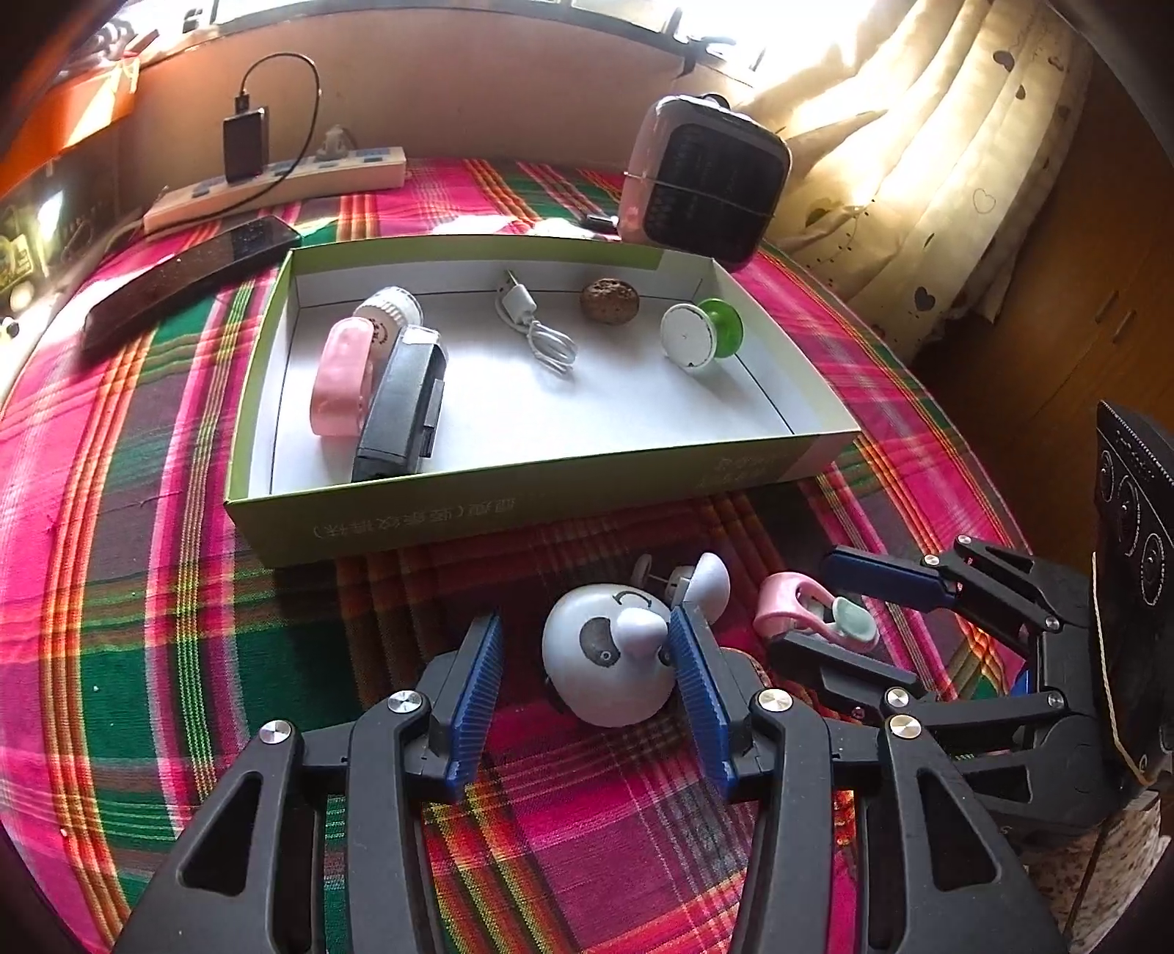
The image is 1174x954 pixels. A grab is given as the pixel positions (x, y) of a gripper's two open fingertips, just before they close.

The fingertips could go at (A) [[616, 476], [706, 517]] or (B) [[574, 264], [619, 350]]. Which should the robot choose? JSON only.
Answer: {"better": "B", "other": "slips"}

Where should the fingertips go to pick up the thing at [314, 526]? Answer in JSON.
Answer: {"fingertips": [[542, 383], [566, 325]]}

